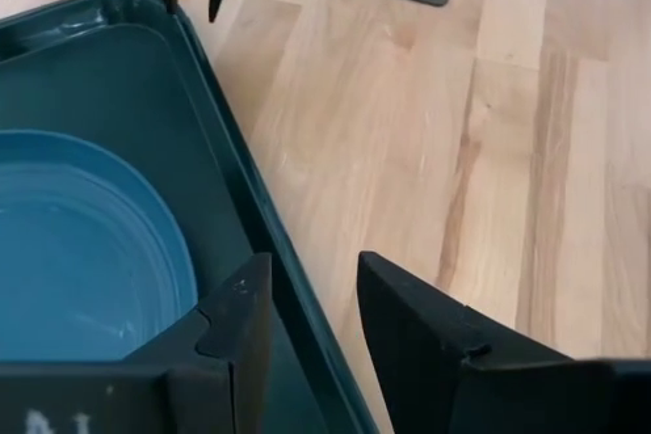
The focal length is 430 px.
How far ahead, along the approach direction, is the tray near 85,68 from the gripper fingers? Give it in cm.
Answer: 24.9 centimeters.
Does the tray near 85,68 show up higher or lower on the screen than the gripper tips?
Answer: Higher.
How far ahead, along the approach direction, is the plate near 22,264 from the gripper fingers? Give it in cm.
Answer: 13.3 centimeters.
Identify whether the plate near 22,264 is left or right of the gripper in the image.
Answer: Left.
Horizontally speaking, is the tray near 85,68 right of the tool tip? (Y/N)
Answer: N.
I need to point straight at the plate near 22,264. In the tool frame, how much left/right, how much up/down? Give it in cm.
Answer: 16.5 centimeters left; 6.9 centimeters down.
